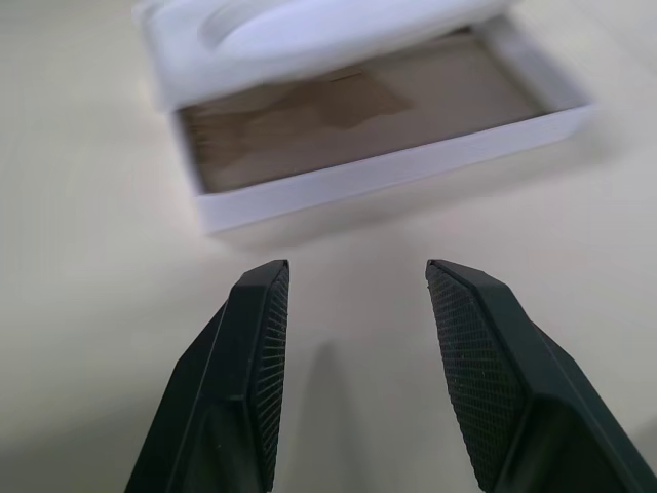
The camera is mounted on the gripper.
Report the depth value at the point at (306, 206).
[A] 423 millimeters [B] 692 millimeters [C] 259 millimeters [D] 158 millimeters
[D]
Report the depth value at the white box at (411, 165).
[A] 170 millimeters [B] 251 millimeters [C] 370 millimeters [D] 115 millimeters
[A]
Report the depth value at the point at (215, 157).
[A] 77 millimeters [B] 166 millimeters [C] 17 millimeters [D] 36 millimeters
[B]
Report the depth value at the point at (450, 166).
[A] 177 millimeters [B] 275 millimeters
[A]
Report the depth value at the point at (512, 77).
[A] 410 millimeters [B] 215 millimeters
[B]
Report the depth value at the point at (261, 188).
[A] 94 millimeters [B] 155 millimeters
[B]
